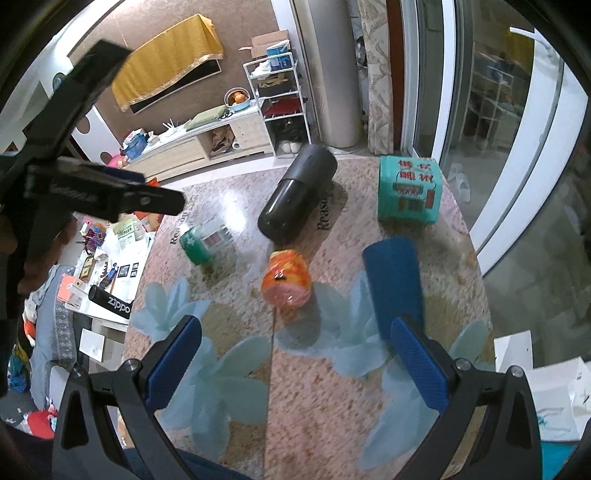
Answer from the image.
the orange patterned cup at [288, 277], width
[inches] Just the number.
2.4
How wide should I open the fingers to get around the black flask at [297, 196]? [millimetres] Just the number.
69
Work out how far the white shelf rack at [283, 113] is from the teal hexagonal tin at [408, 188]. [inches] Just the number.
57.4
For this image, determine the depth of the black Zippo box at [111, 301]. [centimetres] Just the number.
60.8
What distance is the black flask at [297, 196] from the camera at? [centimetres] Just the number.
33.3
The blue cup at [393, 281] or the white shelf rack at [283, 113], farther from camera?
white shelf rack
